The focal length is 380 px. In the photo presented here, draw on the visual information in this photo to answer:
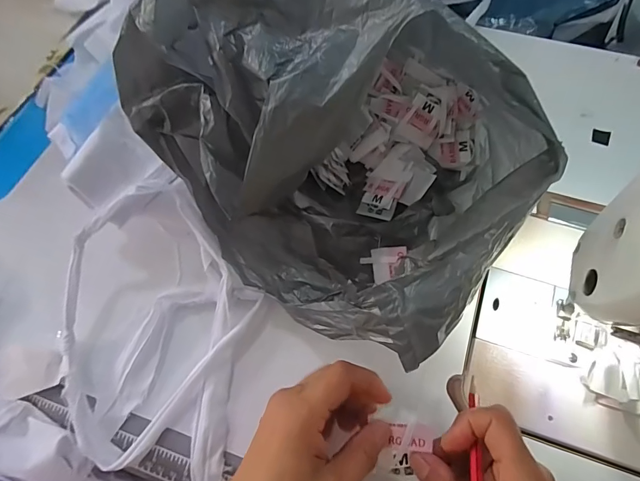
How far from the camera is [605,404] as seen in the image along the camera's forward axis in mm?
263

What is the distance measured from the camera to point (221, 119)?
0.212 metres

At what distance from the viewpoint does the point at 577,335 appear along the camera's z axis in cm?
28.3

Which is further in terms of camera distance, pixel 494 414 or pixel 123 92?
pixel 123 92

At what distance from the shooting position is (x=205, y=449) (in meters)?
0.278

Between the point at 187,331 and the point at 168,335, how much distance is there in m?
0.014

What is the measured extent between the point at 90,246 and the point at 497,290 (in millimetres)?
334

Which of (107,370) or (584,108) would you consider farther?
(584,108)

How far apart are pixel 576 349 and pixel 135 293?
361 millimetres

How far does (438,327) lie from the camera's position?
7.86 inches

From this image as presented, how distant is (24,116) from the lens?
435mm

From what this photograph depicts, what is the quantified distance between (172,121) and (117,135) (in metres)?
0.095

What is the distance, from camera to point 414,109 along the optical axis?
34.5 cm

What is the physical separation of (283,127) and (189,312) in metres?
0.202

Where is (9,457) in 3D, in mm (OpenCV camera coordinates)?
(-223, 157, 298)

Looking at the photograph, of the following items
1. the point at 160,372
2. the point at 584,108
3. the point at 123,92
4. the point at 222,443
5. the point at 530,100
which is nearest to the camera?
the point at 530,100

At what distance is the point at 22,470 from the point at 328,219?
10.98 inches

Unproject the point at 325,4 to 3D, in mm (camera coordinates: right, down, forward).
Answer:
(4, -113, 183)

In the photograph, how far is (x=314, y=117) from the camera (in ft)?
0.612

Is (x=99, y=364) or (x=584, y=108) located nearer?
(x=99, y=364)

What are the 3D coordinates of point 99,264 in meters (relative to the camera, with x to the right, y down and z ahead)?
(-0.180, 0.020, 0.332)

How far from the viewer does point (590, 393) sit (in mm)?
268

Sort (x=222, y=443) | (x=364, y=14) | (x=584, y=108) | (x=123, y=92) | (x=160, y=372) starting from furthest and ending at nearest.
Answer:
(x=584, y=108) → (x=160, y=372) → (x=222, y=443) → (x=123, y=92) → (x=364, y=14)
